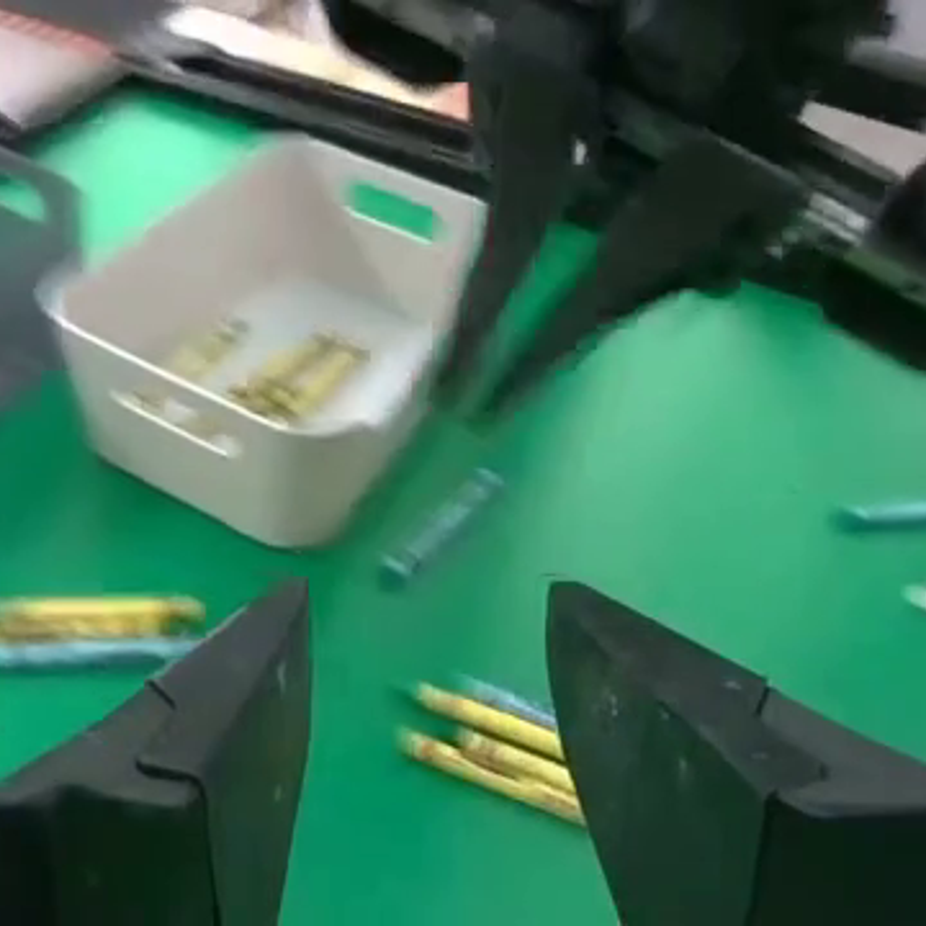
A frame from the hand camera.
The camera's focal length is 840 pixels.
Q1. Is it a move to the right to line the TCP up with the white bin @ (273,255)? Return a boolean.
A1. false

Q2. Is moving up or moving down in the wrist cam view what aims the gripper at the yellow crayon @ (420,747)?
A2. down

Q3. What is the projected distance from the fingertips to the white bin @ (273,255) along the approach direction? Roughly is fine. Spell it out.
A3. three hundred eighty-seven millimetres

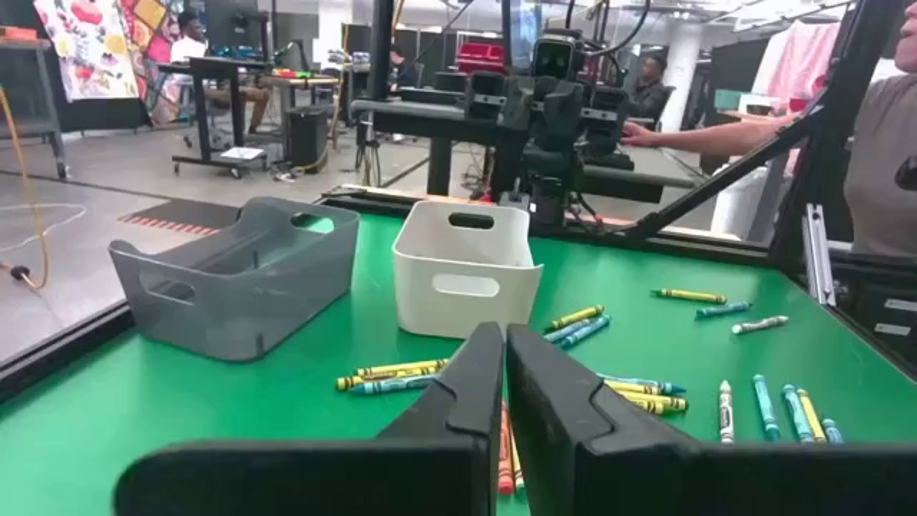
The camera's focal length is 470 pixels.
Q4. Is it a move to the right to line the TCP up with the yellow-brown crayon @ (364,371)? Return a boolean.
A4. false

Q5. Is moving up or moving down in the wrist cam view what aims the gripper at the yellow-brown crayon @ (364,371)?
A5. down

Q6. What is the projected distance from the fingertips to the white bin @ (466,273) along the approach direction? Roughly is fine. Spell it out.
A6. two hundred seventy-seven millimetres

